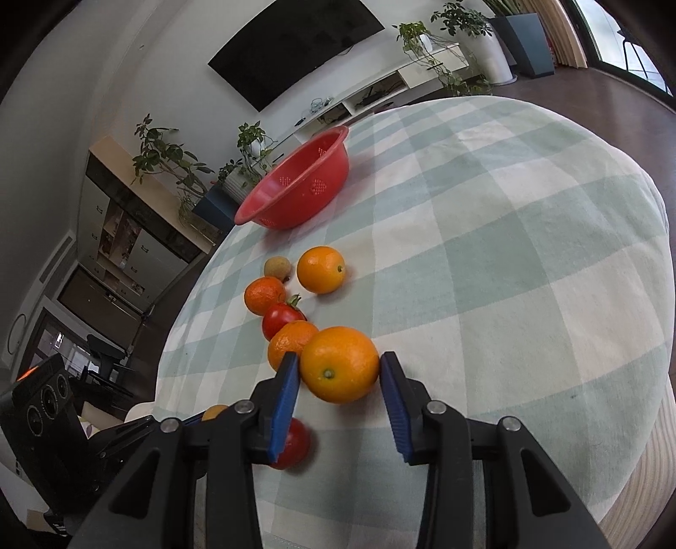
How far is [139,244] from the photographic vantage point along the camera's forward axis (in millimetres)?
3002

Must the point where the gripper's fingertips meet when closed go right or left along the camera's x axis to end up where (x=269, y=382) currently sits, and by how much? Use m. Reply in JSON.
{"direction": "left", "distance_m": 0.028}

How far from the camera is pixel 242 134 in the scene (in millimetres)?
1876

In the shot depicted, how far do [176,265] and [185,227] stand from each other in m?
0.848

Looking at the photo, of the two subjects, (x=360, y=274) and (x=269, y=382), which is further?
(x=360, y=274)

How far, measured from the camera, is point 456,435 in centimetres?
6.3

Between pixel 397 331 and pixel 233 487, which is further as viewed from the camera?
pixel 397 331

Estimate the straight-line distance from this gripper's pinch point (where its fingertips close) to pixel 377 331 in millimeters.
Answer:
35

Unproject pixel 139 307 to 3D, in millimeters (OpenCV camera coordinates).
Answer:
(-4232, 291, 4303)

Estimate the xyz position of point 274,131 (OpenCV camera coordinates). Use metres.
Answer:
(-0.609, -1.522, 2.045)

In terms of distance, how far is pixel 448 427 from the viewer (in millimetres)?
67

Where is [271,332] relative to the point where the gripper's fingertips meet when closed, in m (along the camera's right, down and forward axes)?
(-0.050, -0.008, 0.053)

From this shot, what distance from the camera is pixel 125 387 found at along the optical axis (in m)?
2.936

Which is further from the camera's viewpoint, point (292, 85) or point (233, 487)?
point (292, 85)

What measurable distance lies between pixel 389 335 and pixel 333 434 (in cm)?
6.5

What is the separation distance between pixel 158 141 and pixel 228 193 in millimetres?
1112

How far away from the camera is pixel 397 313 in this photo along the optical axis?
0.496 ft

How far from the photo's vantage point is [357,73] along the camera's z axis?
5.213 feet

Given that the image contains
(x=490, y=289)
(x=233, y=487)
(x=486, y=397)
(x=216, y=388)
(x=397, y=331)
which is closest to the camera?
(x=233, y=487)

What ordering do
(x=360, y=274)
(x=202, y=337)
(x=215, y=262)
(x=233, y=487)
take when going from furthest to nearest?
(x=215, y=262)
(x=202, y=337)
(x=360, y=274)
(x=233, y=487)

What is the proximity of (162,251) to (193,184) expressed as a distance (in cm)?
140.5

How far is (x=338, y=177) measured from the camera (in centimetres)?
28.4

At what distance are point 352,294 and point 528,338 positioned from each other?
0.122m

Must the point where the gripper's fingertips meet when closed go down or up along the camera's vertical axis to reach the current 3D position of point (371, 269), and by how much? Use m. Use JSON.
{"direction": "up", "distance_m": 0.054}

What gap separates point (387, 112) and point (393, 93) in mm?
1568

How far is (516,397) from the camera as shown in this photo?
0.274 ft

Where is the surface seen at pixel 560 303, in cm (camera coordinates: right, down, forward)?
(10.4, 0.5, 8.9)
